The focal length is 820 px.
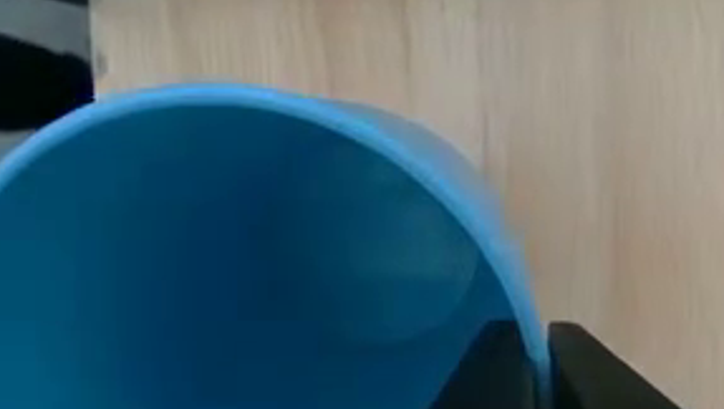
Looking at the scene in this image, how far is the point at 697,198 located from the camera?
0.670 ft

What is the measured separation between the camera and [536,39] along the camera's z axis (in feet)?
0.72

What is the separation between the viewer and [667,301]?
207mm

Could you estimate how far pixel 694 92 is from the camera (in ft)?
0.67

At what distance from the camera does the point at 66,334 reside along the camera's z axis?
0.427 feet

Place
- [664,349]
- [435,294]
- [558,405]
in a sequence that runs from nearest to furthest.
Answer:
[558,405]
[435,294]
[664,349]

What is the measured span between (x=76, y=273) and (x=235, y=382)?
4.2 cm

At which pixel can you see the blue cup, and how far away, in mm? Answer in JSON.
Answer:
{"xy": [177, 324], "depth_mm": 152}

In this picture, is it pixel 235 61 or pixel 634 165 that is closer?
pixel 634 165

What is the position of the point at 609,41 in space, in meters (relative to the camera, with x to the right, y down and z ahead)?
(0.066, -0.043, 0.212)

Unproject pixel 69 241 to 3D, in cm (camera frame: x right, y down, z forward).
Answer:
(-4.2, 0.5, 12.6)

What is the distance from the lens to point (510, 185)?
0.725 ft

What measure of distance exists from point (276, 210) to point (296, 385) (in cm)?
3.5

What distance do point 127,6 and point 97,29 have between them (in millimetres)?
12

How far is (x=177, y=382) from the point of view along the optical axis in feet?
0.49

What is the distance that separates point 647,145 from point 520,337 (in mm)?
129

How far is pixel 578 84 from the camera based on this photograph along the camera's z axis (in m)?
0.21

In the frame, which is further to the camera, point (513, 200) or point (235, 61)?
point (235, 61)
